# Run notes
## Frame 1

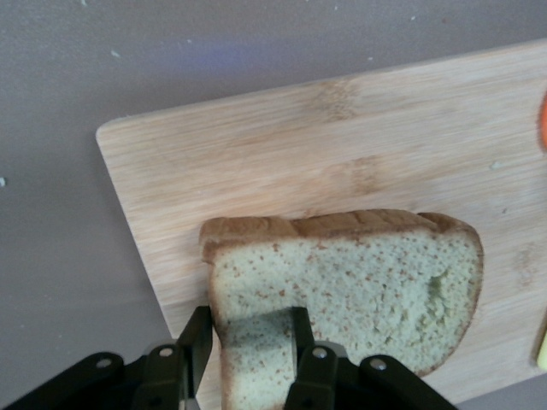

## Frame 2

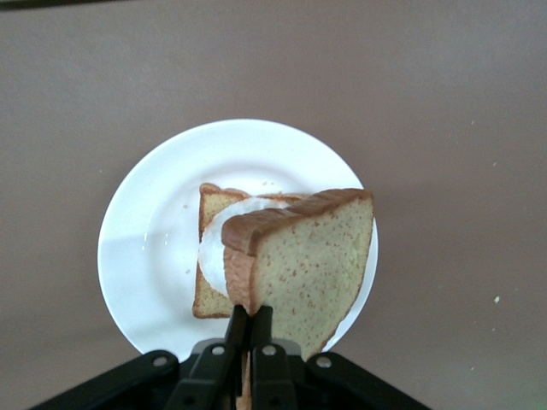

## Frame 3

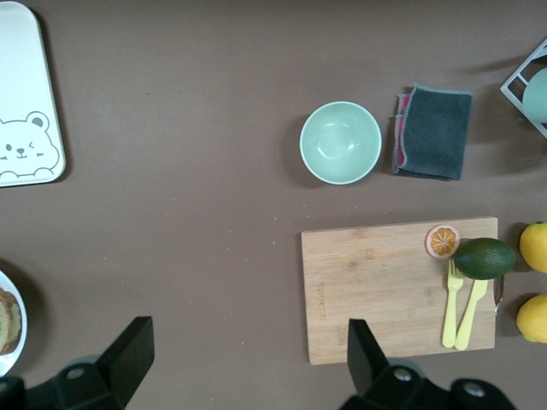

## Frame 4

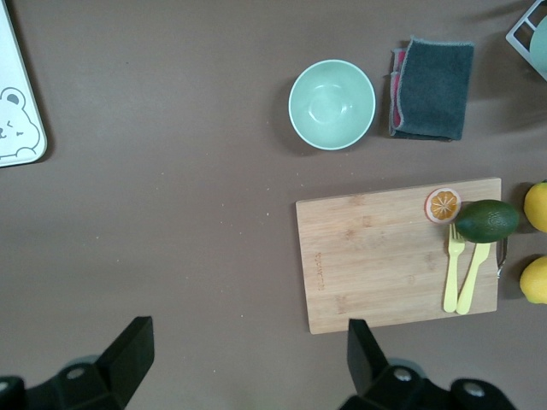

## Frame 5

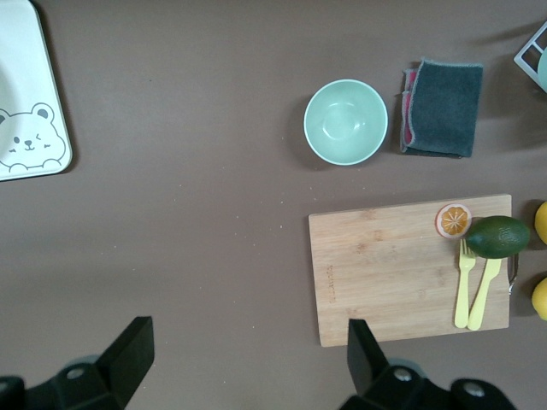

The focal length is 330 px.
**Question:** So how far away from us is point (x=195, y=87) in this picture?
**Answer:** 20.2 inches

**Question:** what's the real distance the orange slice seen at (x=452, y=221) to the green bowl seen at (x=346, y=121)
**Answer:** 9.3 inches

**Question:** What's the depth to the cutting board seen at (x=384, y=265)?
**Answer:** 21.6 inches

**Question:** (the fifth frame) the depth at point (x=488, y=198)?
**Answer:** 20.8 inches

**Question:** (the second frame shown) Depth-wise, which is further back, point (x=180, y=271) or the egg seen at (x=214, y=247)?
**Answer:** point (x=180, y=271)

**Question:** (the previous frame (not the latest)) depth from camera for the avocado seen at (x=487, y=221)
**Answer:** 18.6 inches

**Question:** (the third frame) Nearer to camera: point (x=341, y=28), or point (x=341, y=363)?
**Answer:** point (x=341, y=28)

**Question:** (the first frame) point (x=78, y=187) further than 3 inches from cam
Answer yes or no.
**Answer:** yes

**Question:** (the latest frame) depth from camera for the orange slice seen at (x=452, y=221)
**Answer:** 20.9 inches

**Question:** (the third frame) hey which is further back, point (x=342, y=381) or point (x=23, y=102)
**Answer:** point (x=342, y=381)

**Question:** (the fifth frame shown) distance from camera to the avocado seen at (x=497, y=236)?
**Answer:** 18.9 inches

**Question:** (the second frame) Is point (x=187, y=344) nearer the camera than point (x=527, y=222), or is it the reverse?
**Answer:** point (x=187, y=344)

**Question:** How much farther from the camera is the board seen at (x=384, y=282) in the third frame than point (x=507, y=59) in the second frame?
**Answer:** 9.7 inches

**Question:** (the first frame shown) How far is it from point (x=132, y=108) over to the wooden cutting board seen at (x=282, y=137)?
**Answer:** 2.5 inches

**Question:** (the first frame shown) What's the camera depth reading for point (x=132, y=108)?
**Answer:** 5.4 inches

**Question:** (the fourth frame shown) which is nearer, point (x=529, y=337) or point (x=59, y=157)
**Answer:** point (x=59, y=157)

